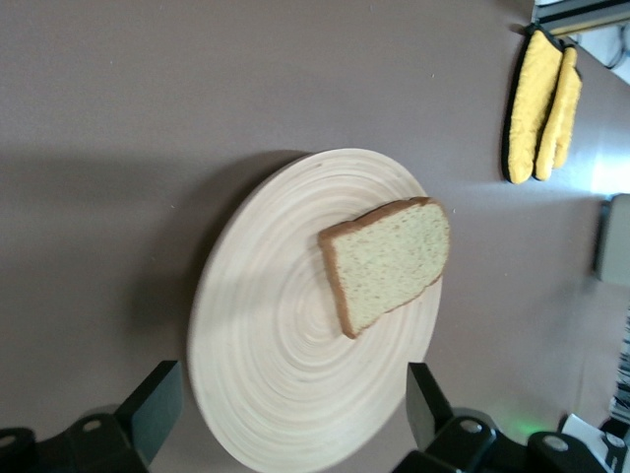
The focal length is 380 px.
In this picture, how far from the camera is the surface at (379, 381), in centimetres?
42.9 centimetres
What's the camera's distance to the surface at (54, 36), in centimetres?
21.7 centimetres
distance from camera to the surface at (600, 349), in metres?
1.285 metres
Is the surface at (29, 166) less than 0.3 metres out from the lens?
Yes
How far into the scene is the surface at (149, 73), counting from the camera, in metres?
0.252 metres
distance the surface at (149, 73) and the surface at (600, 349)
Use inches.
61.6 inches
